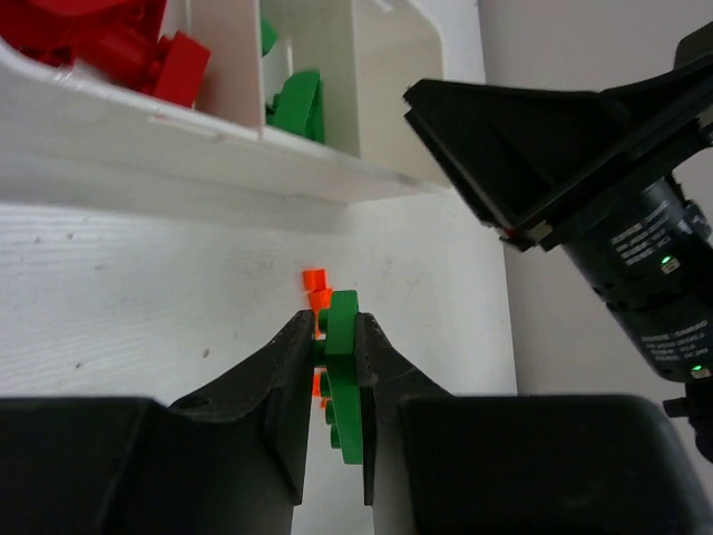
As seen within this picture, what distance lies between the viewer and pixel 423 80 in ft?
0.645

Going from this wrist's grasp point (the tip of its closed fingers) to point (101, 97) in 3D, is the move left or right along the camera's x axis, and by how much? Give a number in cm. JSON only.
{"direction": "left", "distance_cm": 7.7}

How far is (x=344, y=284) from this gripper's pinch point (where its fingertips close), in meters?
0.226

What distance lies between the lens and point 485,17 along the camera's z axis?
0.743m

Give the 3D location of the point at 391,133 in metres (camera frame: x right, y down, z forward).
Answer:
(0.028, -0.119, 0.369)

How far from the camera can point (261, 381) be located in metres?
0.086

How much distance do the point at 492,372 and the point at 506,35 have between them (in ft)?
1.821

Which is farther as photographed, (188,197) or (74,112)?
(188,197)

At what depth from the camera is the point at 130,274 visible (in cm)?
23.2

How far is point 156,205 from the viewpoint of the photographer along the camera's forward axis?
24.6cm

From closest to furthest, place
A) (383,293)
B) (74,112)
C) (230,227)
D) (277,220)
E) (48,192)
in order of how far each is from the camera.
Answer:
1. (74,112)
2. (48,192)
3. (230,227)
4. (277,220)
5. (383,293)

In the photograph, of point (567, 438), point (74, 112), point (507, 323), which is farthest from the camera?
point (507, 323)

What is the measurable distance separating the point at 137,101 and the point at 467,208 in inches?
19.97

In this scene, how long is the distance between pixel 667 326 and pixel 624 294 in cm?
2.5

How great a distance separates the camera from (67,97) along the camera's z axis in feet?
0.456

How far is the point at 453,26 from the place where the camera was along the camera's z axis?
62.0 centimetres

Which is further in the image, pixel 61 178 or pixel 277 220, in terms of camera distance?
pixel 277 220

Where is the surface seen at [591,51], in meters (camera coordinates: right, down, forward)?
(0.352, -0.336, 0.653)

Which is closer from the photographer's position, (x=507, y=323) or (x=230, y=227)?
(x=230, y=227)

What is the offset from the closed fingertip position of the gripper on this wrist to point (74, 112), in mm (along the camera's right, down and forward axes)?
(-94, -73, 2)

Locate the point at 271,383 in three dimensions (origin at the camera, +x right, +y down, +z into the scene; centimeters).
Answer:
(-1.7, 2.1, 8.4)

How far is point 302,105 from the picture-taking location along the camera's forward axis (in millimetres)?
290

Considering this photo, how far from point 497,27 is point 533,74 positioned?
109 millimetres

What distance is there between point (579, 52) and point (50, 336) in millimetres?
762

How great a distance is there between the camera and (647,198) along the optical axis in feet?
0.651

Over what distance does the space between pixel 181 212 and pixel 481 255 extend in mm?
467

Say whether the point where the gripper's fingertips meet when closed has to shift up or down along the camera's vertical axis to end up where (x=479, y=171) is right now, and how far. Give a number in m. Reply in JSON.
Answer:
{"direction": "up", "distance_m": 0.063}
